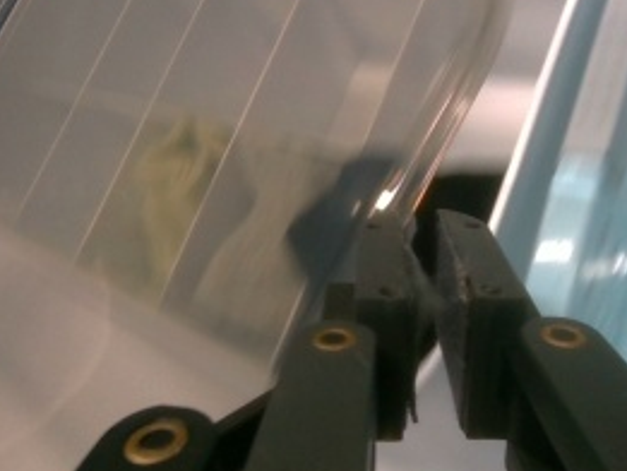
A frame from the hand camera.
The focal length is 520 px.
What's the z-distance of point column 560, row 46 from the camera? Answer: 0.126 meters
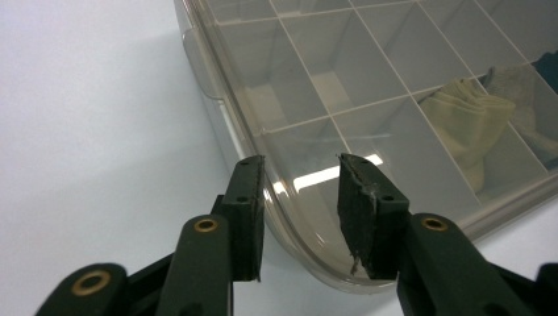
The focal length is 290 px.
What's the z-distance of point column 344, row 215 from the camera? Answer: 0.097 meters
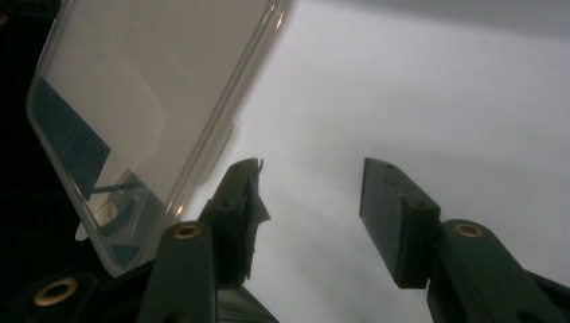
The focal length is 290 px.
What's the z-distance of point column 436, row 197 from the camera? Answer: 0.108 meters
